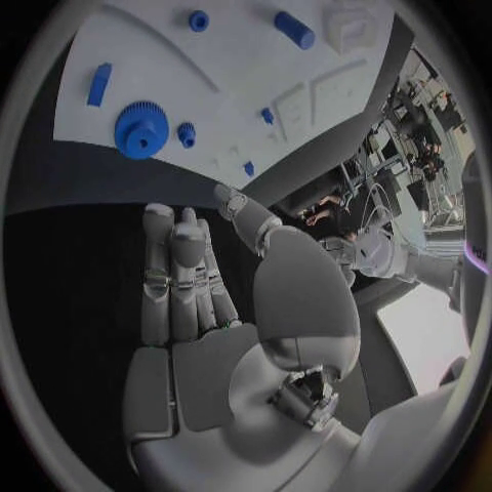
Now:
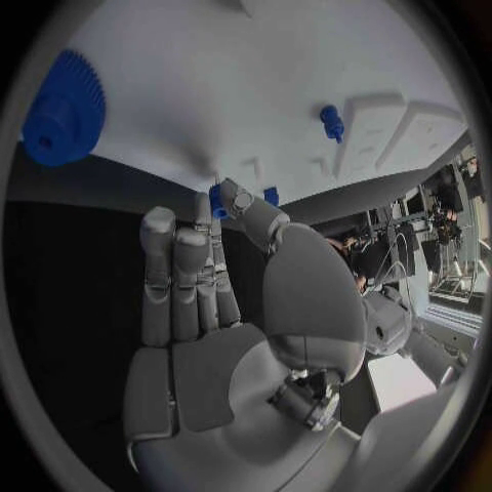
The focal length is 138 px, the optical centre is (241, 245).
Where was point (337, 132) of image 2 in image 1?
[270, 119]
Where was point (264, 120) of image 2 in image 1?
[236, 126]
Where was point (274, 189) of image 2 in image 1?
[250, 163]
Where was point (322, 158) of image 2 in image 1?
[273, 134]
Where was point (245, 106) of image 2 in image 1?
[226, 123]
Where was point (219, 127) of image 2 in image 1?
[216, 135]
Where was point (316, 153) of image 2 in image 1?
[267, 132]
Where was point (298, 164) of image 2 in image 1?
[260, 142]
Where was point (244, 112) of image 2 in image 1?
[226, 125]
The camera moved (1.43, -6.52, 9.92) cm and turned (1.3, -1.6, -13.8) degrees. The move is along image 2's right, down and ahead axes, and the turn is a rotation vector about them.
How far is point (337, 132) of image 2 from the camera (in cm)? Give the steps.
Match in image 1: (270, 119)
Lens distortion: too large to triangulate
Estimated depth ≈ 6.7 cm
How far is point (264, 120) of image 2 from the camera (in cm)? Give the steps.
Match in image 1: (236, 126)
Lens distortion: too large to triangulate
Estimated depth ≈ 7.9 cm
